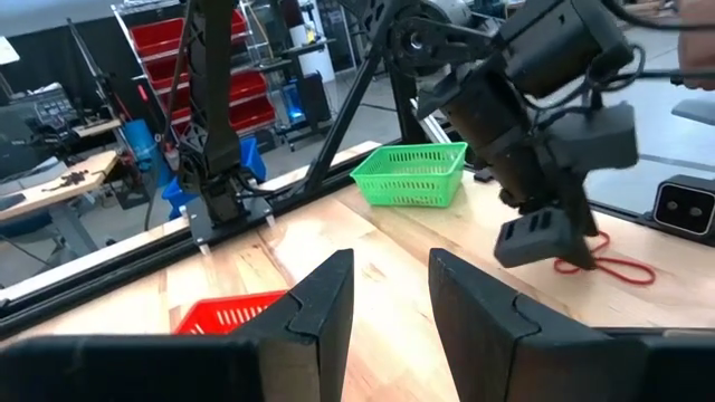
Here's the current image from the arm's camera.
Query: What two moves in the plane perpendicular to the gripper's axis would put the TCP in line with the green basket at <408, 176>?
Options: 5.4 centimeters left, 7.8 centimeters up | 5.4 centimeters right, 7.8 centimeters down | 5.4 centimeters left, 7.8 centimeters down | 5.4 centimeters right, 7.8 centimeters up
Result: 5.4 centimeters right, 7.8 centimeters down
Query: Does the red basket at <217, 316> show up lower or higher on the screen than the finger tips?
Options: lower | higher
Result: lower
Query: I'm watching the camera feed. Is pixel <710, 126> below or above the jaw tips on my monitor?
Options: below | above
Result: above
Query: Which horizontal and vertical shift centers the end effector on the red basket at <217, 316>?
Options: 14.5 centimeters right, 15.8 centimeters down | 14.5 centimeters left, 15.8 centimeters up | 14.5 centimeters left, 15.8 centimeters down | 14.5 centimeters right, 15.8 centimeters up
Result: 14.5 centimeters left, 15.8 centimeters down
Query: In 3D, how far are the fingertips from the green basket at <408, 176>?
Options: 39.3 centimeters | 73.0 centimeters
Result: 39.3 centimeters
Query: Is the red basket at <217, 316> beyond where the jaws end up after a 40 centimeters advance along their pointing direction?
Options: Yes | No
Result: No
